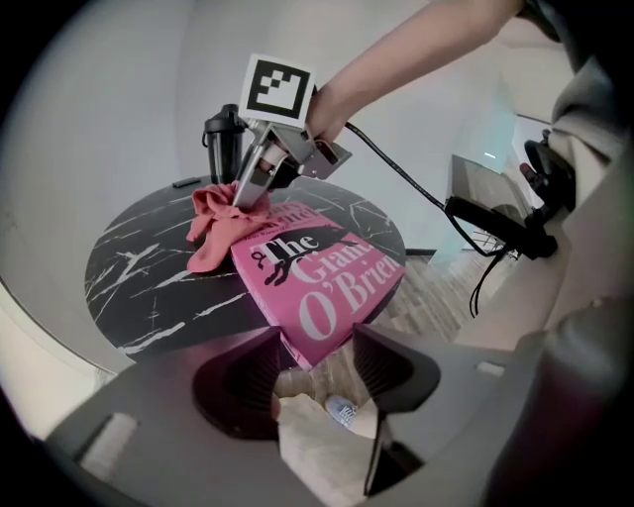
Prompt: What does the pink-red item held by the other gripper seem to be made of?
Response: Soft fabric

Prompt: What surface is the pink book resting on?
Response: It is on a rounded black table with white marble-like veins.

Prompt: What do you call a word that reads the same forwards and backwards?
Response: A palindrome

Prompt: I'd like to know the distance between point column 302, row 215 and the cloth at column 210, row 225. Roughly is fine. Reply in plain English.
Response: Just about 14 cm.

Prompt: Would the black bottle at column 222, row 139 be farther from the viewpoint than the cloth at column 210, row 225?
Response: Yes

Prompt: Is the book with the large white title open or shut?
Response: The book is shut, with its cover facing up.

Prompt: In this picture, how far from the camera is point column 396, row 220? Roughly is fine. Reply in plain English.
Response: The camera is 123 cm from point column 396, row 220.

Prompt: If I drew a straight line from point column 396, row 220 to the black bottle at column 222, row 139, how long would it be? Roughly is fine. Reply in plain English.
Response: I'd say 136 cm.

